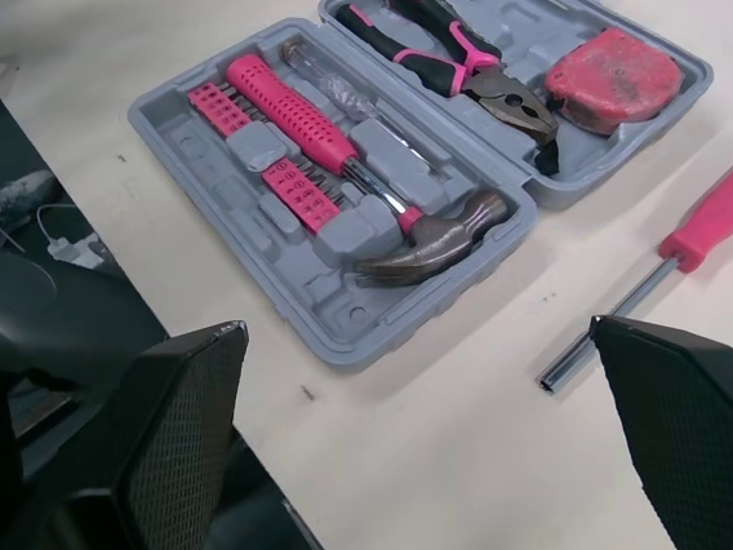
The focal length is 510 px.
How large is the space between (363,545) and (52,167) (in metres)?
0.27

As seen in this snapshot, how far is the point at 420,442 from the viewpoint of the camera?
20.1 centimetres

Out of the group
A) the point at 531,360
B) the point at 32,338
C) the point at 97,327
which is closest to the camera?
the point at 531,360

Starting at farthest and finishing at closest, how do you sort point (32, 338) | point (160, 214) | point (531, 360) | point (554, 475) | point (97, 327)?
point (97, 327) > point (32, 338) > point (160, 214) > point (531, 360) > point (554, 475)

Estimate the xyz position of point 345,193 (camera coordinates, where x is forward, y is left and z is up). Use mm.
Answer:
(251, 11, 40)

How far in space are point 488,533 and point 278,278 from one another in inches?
5.20

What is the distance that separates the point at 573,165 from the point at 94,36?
1.064ft

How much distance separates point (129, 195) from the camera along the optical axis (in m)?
0.28

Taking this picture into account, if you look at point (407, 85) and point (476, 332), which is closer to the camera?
point (476, 332)

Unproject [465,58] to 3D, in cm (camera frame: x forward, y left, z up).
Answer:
(28.3, -5.4, 11.9)

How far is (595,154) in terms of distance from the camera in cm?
25.5

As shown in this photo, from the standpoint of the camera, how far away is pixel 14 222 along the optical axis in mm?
1128

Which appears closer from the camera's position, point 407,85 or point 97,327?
point 407,85

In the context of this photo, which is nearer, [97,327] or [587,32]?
[587,32]

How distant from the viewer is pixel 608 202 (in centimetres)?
25.0

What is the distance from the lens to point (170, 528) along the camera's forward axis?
66 mm

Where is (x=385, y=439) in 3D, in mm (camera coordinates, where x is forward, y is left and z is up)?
(203, -7, -66)

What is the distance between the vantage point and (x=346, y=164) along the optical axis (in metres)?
0.26

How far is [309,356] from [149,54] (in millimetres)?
244

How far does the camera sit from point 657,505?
0.263 ft

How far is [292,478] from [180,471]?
5.53 inches

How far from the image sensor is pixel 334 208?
0.24 m

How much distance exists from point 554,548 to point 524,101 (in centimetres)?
20.7
